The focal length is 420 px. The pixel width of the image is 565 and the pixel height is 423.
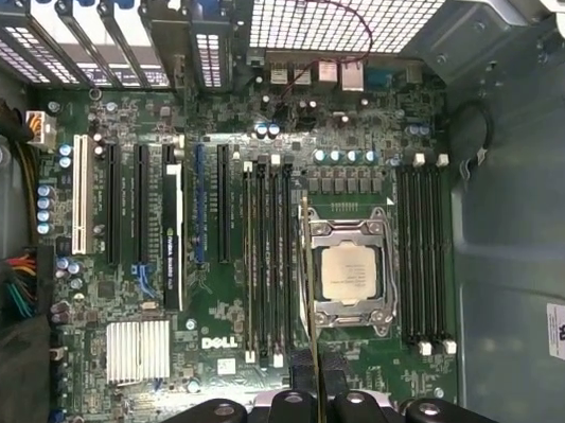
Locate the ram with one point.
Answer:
[312,300]

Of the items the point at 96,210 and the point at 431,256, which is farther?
the point at 431,256

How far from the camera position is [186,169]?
0.831 ft

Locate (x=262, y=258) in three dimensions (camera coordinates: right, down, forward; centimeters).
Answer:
(-1.5, 3.6, 32.3)

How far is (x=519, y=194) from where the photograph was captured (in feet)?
0.875

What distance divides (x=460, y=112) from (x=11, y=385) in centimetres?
35.0

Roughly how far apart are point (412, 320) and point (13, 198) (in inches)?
12.12

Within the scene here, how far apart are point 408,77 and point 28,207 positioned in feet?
0.983

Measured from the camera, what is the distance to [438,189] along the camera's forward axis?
34.1cm

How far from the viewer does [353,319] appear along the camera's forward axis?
32.5 centimetres

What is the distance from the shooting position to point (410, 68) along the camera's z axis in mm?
323

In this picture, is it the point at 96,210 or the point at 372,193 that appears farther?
the point at 372,193

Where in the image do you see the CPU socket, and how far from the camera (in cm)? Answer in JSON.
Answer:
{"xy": [350, 272], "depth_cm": 32.5}

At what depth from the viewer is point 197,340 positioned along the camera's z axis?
317 mm

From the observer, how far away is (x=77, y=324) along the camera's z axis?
0.307 m

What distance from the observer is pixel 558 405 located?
0.761 feet

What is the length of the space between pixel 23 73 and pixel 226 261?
0.190 metres

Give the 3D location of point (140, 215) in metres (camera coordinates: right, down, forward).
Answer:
(-0.105, 0.003, 0.313)
